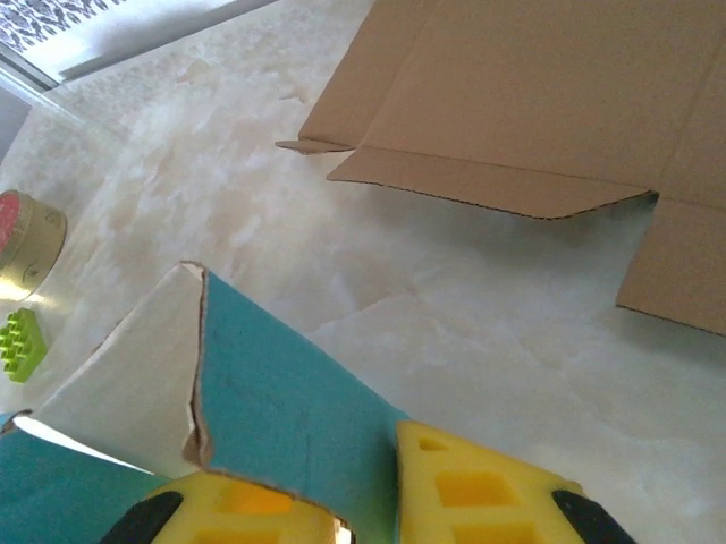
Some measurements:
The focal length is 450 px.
Determine whether the spot at (222, 295) or the spot at (680, 274) is closer to the camera.
A) the spot at (680, 274)
B) the spot at (222, 295)
B
What's the distance from my viewpoint to the spot at (86, 356)?
A) 148 mm
B) 315 mm
B
Which lies at the greater depth: the spot at (602, 264) or the spot at (128, 268)?
A) the spot at (128, 268)
B) the spot at (602, 264)
A
Estimate the true distance between the spot at (680, 274) and the spot at (416, 52).
A) 134 mm
B) 95 mm
C) 189 mm
C
What's farther from the viewpoint: the spot at (416, 52) or the spot at (557, 254)?
A) the spot at (416, 52)
B) the spot at (557, 254)
A
What's the straight distance from the spot at (128, 268) over to the spot at (602, 264)?
A) 505 mm
B) 193 mm
C) 312 mm
C
